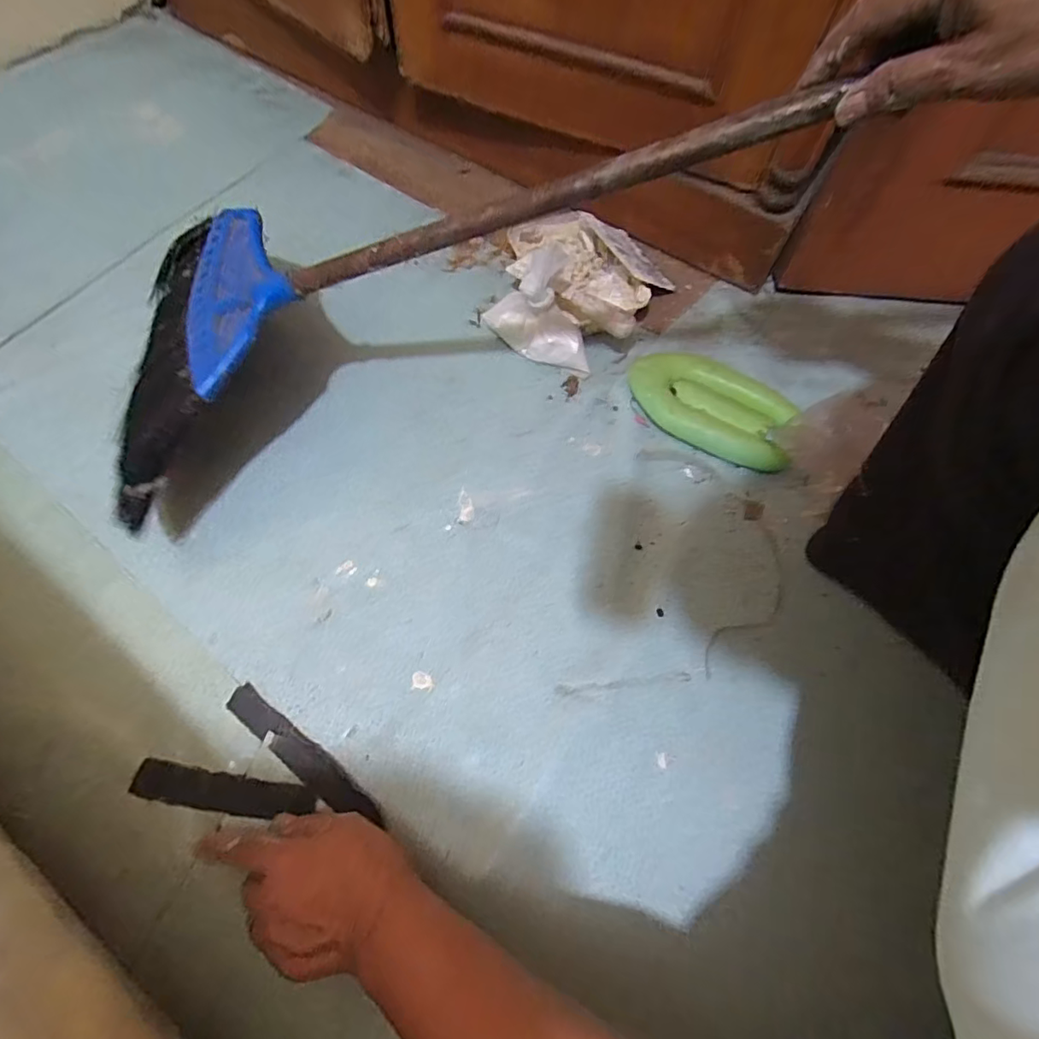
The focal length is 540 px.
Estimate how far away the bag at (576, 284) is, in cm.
61.3
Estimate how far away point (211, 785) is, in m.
0.41
